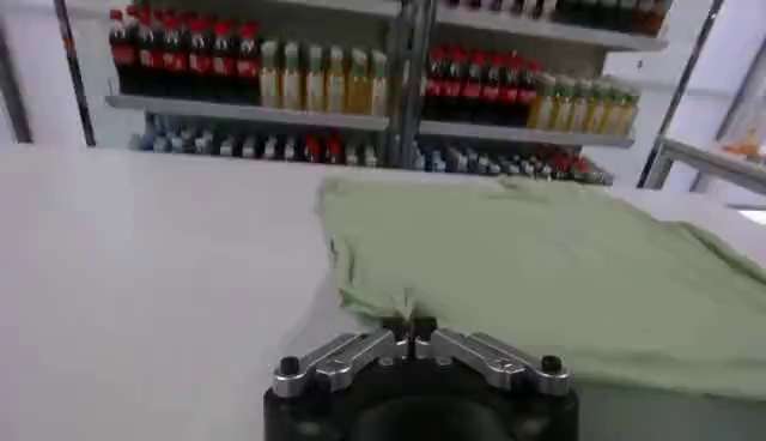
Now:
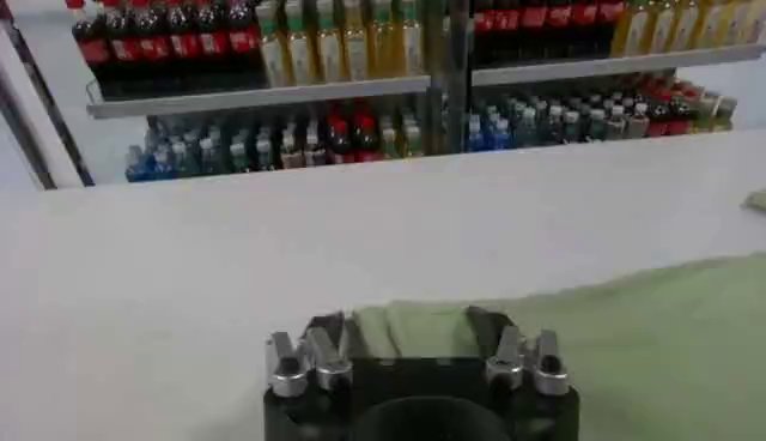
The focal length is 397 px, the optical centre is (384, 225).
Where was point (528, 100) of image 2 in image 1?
[463, 150]
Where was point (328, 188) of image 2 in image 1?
[307, 174]
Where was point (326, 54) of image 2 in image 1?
[311, 89]
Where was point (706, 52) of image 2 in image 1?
[593, 137]
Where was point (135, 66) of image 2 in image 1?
[155, 72]
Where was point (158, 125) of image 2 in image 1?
[155, 121]
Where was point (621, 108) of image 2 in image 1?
[532, 168]
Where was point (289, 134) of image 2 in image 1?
[270, 146]
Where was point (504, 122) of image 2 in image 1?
[443, 164]
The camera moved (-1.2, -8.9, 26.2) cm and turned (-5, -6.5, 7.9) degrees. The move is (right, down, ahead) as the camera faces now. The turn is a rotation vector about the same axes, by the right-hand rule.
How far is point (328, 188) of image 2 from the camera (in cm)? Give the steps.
Match in image 1: (307, 174)
Lens distortion: small
Corrected for the turn = (307, 174) rotated by (5, 6.5, -7.9) degrees = (343, 148)
Disparity in y = 148 - 188 = -40 px
Pixels from centre = 148 - 225 = -77 px
Depth = (focal length * move down - pixels from centre * move ahead) / disparity = (397 * (-8.9) - (-77) * 26.2) / (-40) = (-3533.3 - (-2017.4)) / (-40) = -1515.9 / (-40) = 37.9 cm
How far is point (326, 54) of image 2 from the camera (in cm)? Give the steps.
Match in image 1: (311, 89)
Lens distortion: small
Corrected for the turn = (311, 89) rotated by (5, 6.5, -7.9) degrees = (334, 60)
Disparity in x = 334 - 326 = 8 px, too small to triangulate
Depth: about 101.9 cm
